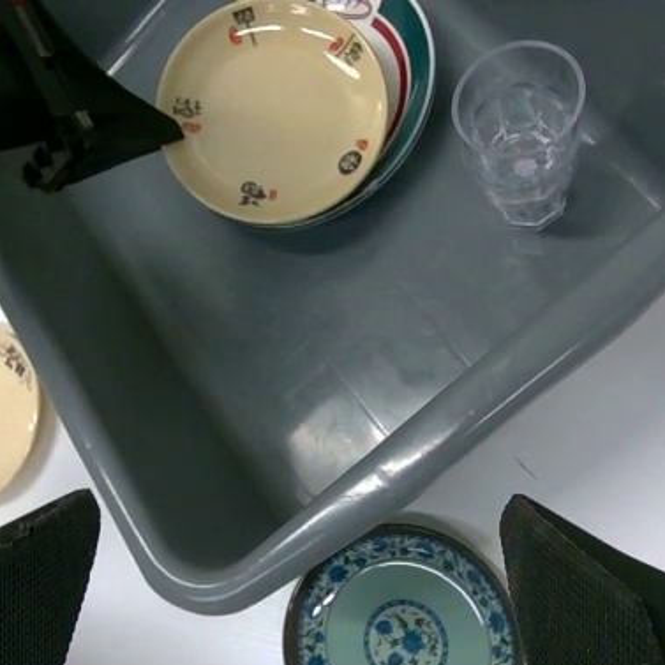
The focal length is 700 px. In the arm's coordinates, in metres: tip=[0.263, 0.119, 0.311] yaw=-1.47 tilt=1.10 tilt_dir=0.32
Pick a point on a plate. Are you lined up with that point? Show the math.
Plate: at (270, 87)
Spot straight below the gripper: (510, 534)
Error right in the picture ≈ -0.140 m
Error up in the picture ≈ 0.304 m
Picture right, in the arm's axes = (cos(yaw), sin(yaw)) = (cos(-1.47), sin(-1.47)) = (0.101, -0.995)
Picture up, in the arm's axes = (-sin(yaw), cos(yaw)) = (0.995, 0.101)
Move = error right × picture right + error up × picture up = -0.140 × (0.101, -0.995) + 0.304 × (0.995, 0.101) = (0.288, 0.170) m
Goal = tip + move = (0.263, 0.119) + (0.288, 0.170) = (0.551, 0.289) m
Length of the move = √(0.288² + 0.170²) = 0.334 m
Lined up (within 0.02 m)? 0.334 ≥ 0.02, so no
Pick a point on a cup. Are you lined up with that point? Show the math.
Cup: at (517, 101)
Spot straight below the gripper: (510, 534)
Error right in the picture ≈ 0.027 m
Error up in the picture ≈ 0.225 m
Picture right, in the arm's axes = (cos(yaw), sin(yaw)) = (cos(-1.47), sin(-1.47)) = (0.101, -0.995)
Picture up, in the arm's axes = (-sin(yaw), cos(yaw)) = (0.995, 0.101)
Move = error right × picture right + error up × picture up = 0.027 × (0.101, -0.995) + 0.225 × (0.995, 0.101) = (0.227, -0.004) m
Goal = tip + move = (0.263, 0.119) + (0.227, -0.004) = (0.490, 0.115) m
Length of the move = √(0.227² + (-0.004)²) = 0.227 m
Lined up (within 0.02 m)? 0.227 ≥ 0.02, so no
